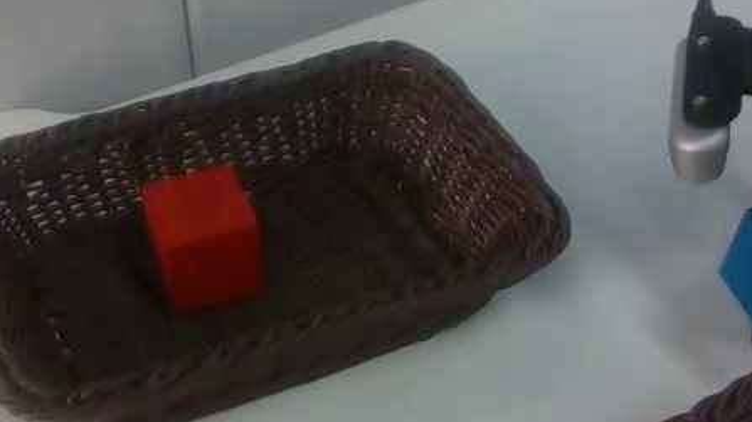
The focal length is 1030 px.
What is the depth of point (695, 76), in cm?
44.7
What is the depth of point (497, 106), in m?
0.674
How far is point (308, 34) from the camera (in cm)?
76.0
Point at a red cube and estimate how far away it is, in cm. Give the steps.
Pixel: (199, 214)
Edge pixels: (190, 173), (222, 303)
Apparent size = sqrt((222 - 190)^2 + (303 - 173)^2) = 134 px
True size: about 6.9 cm
Distance from the camera = focal length * true size / apparent size = 1030 * 6.9 / 134 = 53.0 cm
